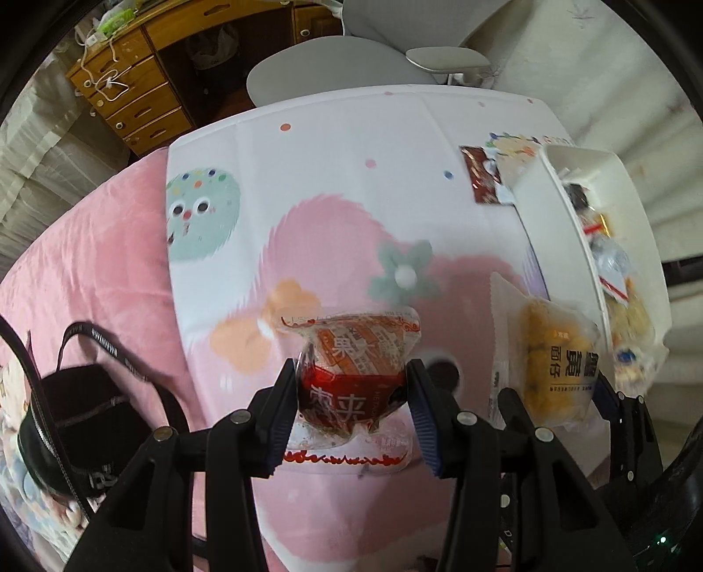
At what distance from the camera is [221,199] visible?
0.256 meters

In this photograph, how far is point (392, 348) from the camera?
104mm

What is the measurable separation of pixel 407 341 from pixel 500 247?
0.746ft

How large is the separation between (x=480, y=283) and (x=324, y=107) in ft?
0.929

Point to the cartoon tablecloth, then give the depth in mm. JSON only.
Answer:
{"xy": [334, 176], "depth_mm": 267}

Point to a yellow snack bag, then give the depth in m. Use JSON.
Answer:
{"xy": [554, 365], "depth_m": 0.122}

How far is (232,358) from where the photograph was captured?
0.773 feet

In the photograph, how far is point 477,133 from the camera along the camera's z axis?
29.1 centimetres

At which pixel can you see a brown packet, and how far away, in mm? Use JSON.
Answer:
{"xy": [481, 178], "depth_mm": 264}

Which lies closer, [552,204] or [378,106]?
[552,204]

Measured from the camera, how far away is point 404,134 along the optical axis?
11.07 inches

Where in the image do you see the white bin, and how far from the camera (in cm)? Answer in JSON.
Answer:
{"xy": [545, 211], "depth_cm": 22.2}

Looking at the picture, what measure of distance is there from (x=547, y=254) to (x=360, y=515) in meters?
0.349

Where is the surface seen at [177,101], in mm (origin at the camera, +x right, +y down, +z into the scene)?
(-703, -799, 708)

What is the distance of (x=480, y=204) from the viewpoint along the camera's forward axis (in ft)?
0.896

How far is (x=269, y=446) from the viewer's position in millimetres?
69

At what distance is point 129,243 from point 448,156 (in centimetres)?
53.0

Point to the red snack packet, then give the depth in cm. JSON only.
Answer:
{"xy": [352, 379], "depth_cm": 9.4}

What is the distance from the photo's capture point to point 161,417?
33.4 centimetres

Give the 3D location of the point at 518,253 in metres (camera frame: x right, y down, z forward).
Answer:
(0.195, -0.052, 0.267)

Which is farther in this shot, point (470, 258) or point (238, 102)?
point (238, 102)

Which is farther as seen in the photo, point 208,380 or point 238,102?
point 238,102
